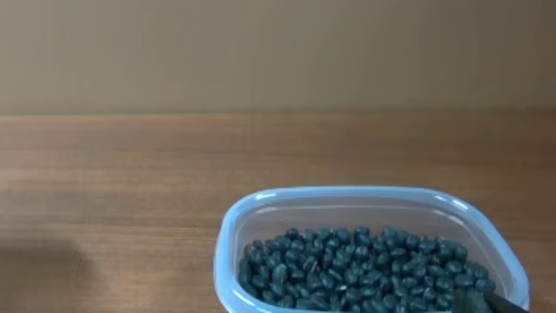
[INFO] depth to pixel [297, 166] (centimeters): 51.9
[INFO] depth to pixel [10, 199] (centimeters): 45.4
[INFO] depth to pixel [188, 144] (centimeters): 55.5
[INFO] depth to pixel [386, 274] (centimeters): 32.1
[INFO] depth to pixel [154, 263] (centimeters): 38.6
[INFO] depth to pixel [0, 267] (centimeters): 37.3
